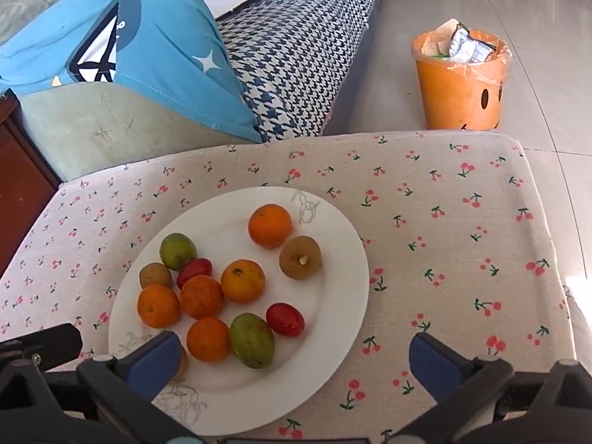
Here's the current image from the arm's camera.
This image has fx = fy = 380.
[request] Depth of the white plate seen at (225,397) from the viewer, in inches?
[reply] 9 in
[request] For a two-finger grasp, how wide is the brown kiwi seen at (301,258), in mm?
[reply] 29 mm
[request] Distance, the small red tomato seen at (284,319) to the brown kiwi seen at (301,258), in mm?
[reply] 46 mm
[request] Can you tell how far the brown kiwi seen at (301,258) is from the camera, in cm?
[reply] 25 cm
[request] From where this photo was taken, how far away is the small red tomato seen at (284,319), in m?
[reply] 0.23 m
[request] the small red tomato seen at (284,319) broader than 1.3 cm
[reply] yes
